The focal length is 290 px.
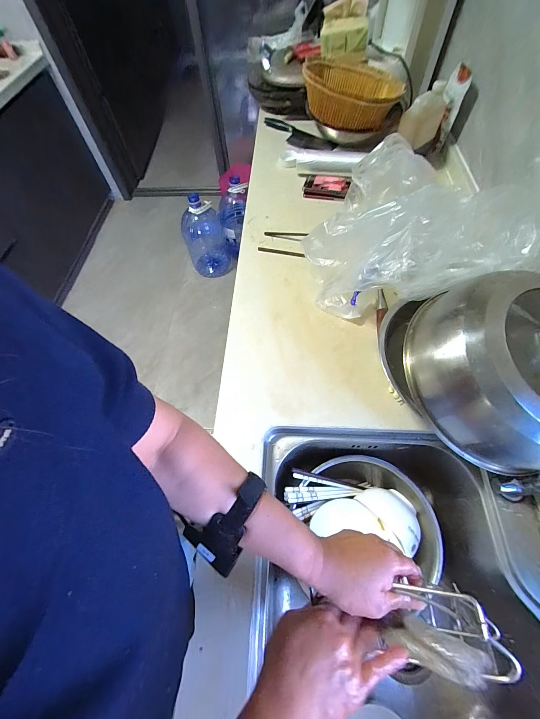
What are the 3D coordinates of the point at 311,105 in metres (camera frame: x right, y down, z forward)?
(0.118, -0.719, 0.820)

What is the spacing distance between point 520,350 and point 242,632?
1.843 feet

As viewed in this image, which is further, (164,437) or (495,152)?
(495,152)

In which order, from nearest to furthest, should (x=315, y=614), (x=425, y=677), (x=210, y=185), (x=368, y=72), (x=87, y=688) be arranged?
(x=87, y=688) → (x=315, y=614) → (x=425, y=677) → (x=368, y=72) → (x=210, y=185)

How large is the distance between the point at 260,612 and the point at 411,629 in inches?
8.64

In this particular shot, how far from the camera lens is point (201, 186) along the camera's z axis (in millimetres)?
2143

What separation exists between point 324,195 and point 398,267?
469mm

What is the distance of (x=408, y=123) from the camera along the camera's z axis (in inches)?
29.72

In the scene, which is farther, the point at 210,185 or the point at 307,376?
the point at 210,185

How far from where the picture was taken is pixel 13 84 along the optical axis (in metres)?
1.441

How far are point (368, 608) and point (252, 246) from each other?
709 millimetres

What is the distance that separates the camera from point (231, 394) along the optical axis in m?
0.540

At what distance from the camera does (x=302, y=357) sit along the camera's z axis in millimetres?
593

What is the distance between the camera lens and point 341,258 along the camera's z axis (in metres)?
0.584

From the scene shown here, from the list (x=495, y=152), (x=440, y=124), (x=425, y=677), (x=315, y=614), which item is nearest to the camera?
(x=315, y=614)

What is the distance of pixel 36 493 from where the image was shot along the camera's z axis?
135 mm

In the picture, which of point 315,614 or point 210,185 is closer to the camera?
point 315,614

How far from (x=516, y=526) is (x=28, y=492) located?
616 millimetres

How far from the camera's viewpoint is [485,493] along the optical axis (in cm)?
47.6

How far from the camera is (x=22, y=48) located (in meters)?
1.478

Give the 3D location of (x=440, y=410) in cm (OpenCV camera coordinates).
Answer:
(26.8, 8.1, 45.6)

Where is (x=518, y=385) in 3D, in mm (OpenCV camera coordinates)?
(289, 30, 338)

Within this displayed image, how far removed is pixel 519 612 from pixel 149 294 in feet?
6.433
